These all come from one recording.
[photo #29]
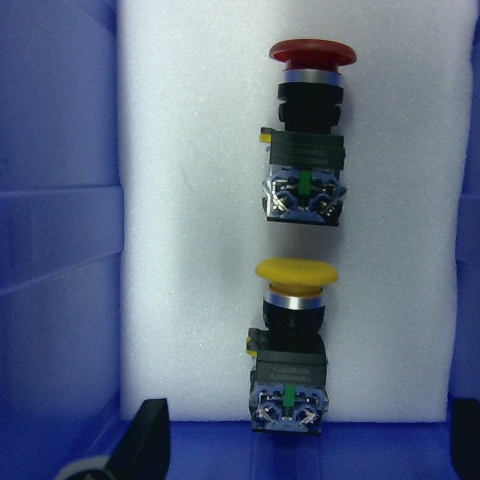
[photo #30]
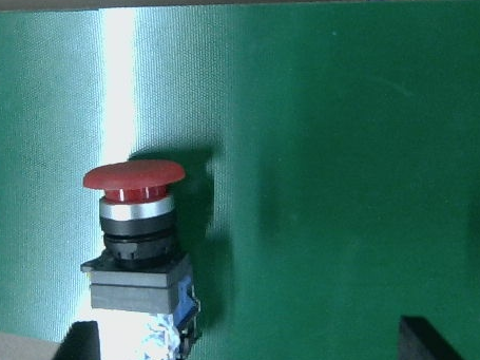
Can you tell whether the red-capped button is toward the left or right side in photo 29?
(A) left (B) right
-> B
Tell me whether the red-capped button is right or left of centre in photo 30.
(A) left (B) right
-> A
